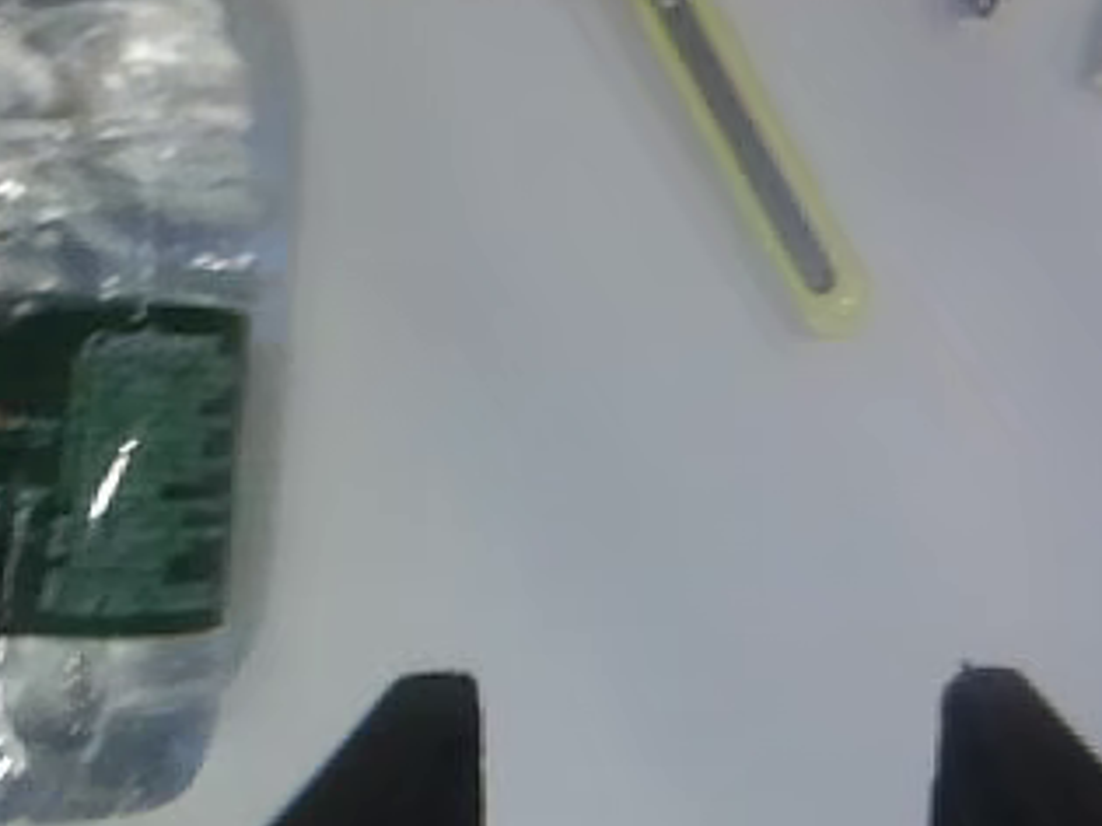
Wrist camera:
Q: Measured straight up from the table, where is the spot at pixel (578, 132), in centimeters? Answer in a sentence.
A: Measured up from the table, the spot at pixel (578, 132) is at 0.0 cm.
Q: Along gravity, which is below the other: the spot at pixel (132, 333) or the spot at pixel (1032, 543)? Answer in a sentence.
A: Of the spot at pixel (132, 333) and the spot at pixel (1032, 543), the spot at pixel (1032, 543) is lower.
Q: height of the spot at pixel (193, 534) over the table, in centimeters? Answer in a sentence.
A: Measured up from the table, the spot at pixel (193, 534) is at 4.7 cm.
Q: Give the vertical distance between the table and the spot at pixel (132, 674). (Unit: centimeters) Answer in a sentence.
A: Relative to the table, the height of the spot at pixel (132, 674) is 5.2 cm.
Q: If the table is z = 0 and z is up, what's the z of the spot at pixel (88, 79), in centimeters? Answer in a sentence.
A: Measured up from the table, the spot at pixel (88, 79) is at 4.7 cm.
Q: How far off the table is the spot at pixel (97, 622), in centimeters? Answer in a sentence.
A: Relative to the table, the height of the spot at pixel (97, 622) is 5.6 cm.
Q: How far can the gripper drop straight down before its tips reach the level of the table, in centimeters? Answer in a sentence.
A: The tool tip's height over the table is 21.9 cm.
